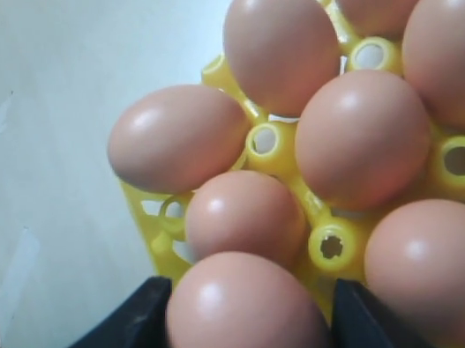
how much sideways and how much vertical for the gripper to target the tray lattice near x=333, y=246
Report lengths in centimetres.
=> Jog 2.7 cm right and 0.4 cm up.
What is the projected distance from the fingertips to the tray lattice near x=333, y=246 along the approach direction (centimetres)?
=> 3.0 cm more.
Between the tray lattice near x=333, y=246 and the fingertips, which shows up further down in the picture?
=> In the picture, the fingertips appear further down.
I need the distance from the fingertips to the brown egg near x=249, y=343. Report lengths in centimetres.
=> About 2.9 cm straight-line.
